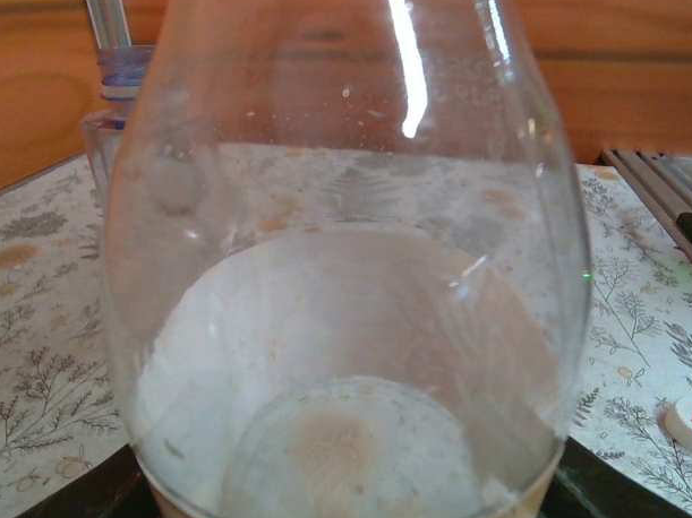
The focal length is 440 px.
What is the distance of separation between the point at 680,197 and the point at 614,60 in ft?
0.658

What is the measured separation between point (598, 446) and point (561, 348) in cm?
6.8

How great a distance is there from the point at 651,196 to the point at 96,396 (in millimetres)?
560

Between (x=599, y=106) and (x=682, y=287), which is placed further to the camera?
(x=599, y=106)

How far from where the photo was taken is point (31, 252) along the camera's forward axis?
38.9 centimetres

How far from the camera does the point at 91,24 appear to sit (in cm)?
64.8

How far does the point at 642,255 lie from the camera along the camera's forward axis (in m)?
0.388

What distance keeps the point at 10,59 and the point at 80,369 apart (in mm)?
485

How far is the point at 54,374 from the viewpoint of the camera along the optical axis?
0.269 meters

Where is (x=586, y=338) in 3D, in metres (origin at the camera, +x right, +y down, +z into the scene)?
(0.164, 0.055, 0.302)

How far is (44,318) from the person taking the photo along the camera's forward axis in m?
0.313

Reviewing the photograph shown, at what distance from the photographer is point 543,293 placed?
0.327m

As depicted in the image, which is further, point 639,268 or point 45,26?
point 45,26

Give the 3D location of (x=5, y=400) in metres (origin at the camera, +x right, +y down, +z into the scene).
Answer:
(-0.198, 0.083, 0.252)

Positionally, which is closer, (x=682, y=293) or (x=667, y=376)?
(x=667, y=376)

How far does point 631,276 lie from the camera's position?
0.361m

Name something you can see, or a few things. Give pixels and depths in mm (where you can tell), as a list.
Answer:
- plain clear bottle (341, 269)
- loose white cap (690, 425)
- slim bluish-purple bottle (119, 83): 178 mm

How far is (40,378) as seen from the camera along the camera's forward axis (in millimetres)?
267
